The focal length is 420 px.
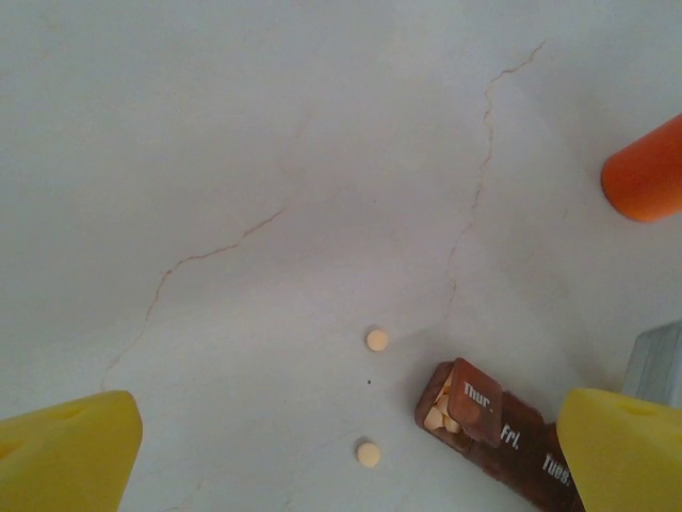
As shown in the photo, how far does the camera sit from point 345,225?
0.24 m

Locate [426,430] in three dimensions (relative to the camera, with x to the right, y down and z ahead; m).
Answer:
(0.042, 0.087, 0.208)

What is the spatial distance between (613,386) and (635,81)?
22.5 cm

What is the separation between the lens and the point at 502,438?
0.649 feet

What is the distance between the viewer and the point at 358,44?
0.28m

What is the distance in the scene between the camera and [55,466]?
2.70 inches

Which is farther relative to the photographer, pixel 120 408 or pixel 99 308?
pixel 99 308

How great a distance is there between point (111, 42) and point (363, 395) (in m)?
0.25

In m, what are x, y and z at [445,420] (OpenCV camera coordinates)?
(0.050, 0.080, 0.201)

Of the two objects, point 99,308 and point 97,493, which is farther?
point 99,308

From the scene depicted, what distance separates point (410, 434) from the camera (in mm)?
218

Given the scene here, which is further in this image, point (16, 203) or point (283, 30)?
point (283, 30)

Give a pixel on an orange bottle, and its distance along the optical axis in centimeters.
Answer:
[645,172], 25.1 centimeters

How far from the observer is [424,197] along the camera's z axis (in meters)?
0.25

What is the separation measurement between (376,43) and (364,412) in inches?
9.09

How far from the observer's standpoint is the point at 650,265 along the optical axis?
0.887 ft

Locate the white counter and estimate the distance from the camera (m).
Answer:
(214, 160), 0.237 m

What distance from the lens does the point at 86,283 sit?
0.687 ft

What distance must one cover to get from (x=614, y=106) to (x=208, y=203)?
0.953 ft
